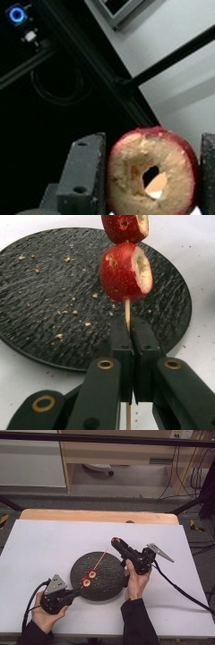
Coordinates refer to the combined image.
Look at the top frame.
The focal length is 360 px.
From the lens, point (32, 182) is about 4.5 feet away.
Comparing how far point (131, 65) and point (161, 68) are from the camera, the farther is point (131, 65).
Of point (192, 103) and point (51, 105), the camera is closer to point (51, 105).
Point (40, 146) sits 4.7 feet from the camera.
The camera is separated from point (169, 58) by 4.5 feet.
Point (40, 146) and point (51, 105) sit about 0.6 feet from each other.
